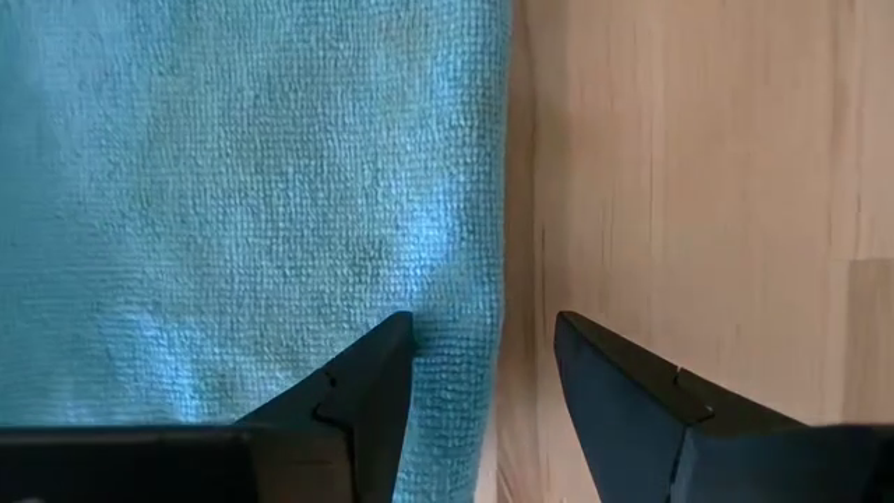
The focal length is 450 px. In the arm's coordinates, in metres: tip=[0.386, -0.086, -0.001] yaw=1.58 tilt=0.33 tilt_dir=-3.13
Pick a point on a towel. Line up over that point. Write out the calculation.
Towel: pixel (253, 140)
Spot straight below the gripper: (492, 334)
Error right in the picture: about -0.059 m
Error up in the picture: about 0.048 m
Picture right, in the arm's axes = (cos(yaw), sin(yaw)) = (cos(1.58), sin(1.58)) = (-0.009, 1.000)
Picture up, in the arm's axes = (-sin(yaw), cos(yaw)) = (-1.000, -0.009)
Move = error right * picture right + error up * picture up = -0.059 * (-0.009, 1.000) + 0.048 * (-1.000, -0.009) = (-0.047, -0.059) m
Target = tip + move = (0.386, -0.086) + (-0.047, -0.059) = (0.339, -0.145) m
Distance to move = sqrt((-0.047)^2 + (-0.059)^2) = 0.075 m
Lined up to begin with (within 0.02 m)? 0.075 >= 0.02, so no
